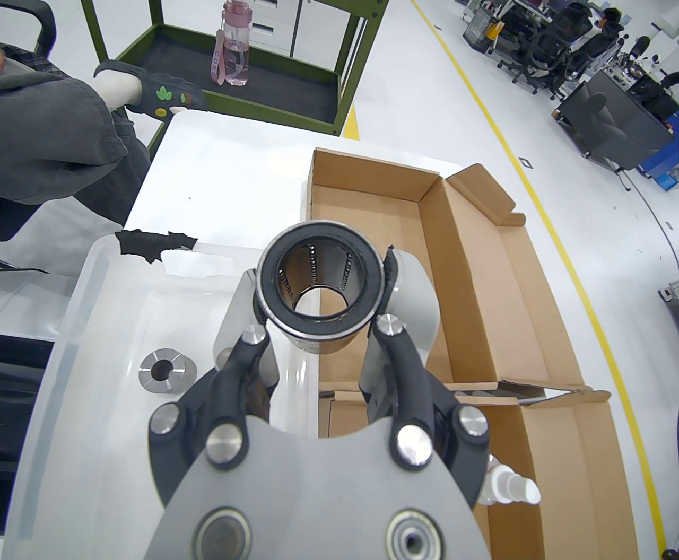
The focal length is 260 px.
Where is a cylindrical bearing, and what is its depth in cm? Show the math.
Pixel: (166, 370)
Edges: (167, 348), (167, 393)
Span in pixels = 393 − 348 = 45 px
Actual span ≈ 3.9 cm
Depth = focal length × actual span ÷ span in pixels = 260 × 3.9 ÷ 45 = 22.5 cm
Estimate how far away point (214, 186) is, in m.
0.38
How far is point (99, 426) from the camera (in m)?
0.23
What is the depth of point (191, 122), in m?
0.43
